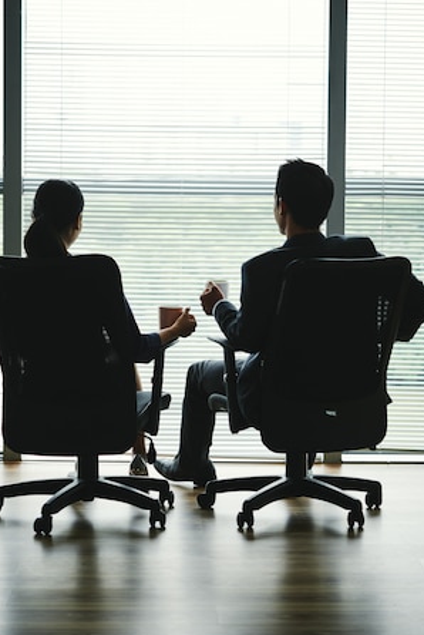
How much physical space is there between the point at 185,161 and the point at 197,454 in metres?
1.37

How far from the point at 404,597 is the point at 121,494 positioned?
1131mm

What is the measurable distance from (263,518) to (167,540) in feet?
1.47

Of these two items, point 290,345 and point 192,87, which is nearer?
point 290,345

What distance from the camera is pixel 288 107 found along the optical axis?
463cm

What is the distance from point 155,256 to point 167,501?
123cm

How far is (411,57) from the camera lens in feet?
15.1

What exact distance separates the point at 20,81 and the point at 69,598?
2491 mm

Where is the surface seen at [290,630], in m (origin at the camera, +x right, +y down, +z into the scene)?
(0.21, 0.83, 2.73)

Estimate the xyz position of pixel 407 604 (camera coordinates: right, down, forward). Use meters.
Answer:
(0.56, 0.82, 2.95)

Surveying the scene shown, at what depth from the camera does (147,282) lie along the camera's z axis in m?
4.70

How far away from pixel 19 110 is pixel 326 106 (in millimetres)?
1399

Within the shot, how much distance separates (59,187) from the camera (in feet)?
11.9

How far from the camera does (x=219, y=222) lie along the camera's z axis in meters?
4.68

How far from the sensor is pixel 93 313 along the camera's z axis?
338cm

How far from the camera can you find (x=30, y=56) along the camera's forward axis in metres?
4.55

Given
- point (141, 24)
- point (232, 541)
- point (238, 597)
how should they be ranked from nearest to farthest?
point (238, 597)
point (232, 541)
point (141, 24)

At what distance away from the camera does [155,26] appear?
180 inches

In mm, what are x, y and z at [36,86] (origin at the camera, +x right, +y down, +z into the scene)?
(-801, -1054, 4570)

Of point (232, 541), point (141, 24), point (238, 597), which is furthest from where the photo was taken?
point (141, 24)

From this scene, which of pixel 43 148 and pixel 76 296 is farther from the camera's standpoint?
pixel 43 148

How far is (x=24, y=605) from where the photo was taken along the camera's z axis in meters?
2.88
